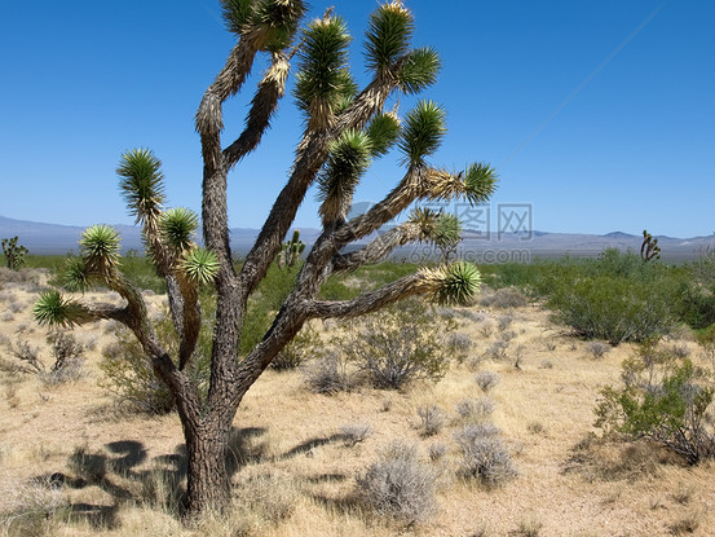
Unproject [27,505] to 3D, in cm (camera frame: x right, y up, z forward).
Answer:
(-323, -233, 634)

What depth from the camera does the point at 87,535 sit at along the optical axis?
20.2ft

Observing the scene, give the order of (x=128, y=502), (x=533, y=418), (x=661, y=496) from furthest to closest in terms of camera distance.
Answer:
(x=533, y=418), (x=128, y=502), (x=661, y=496)

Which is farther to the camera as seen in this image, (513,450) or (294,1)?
(513,450)

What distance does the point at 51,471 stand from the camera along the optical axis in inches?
307

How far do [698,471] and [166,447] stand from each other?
7011 millimetres

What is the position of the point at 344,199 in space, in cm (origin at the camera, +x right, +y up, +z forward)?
(-12, 76, 630)

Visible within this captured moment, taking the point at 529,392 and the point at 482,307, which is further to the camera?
the point at 482,307

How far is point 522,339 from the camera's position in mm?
16428

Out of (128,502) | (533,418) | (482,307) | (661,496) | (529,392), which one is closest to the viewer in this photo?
(661,496)

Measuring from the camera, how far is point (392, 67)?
6700 millimetres

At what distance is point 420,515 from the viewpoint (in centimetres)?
580

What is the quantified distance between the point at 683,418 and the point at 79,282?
22.2ft

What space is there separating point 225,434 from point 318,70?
3.99 metres

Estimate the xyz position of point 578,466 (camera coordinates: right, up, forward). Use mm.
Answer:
(2707, -2411, 6827)

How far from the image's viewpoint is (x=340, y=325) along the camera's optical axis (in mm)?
13838

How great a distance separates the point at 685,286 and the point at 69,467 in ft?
54.1

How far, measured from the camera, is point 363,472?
23.6 feet

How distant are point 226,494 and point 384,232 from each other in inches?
128

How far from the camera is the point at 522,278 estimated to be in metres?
31.2

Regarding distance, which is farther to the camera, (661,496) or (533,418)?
(533,418)

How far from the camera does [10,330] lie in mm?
18089

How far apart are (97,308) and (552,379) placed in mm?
8495
